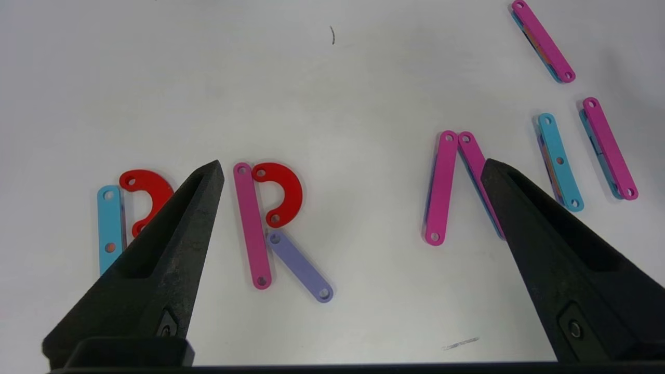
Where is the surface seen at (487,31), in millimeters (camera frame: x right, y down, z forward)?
(215, -207, 452)

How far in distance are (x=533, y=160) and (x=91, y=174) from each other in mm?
490

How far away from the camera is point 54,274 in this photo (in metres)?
0.311

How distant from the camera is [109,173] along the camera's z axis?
1.127 feet

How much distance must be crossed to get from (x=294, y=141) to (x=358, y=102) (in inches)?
3.56

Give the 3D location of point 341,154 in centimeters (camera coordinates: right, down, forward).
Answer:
(1.4, -3.3, 37.3)

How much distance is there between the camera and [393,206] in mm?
361

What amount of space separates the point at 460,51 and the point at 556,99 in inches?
5.36

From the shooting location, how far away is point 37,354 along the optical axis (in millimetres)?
291

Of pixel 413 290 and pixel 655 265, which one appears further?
pixel 655 265

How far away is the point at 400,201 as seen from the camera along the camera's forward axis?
1.192ft

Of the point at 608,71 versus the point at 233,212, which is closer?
the point at 233,212

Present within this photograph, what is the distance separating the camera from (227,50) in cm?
40.1

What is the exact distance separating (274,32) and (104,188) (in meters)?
0.263

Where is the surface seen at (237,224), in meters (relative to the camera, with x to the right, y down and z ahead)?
(-0.093, 0.040, 0.340)

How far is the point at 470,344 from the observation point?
12.84 inches

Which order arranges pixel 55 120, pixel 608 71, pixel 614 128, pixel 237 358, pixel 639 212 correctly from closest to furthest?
pixel 237 358, pixel 55 120, pixel 639 212, pixel 614 128, pixel 608 71

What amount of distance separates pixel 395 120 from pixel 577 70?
0.270 m

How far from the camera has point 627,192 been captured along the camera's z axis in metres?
0.381

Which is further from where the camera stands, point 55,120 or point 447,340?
point 55,120

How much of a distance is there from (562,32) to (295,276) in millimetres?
487

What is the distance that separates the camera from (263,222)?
343 millimetres

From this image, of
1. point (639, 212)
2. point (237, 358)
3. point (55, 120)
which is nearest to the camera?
point (237, 358)
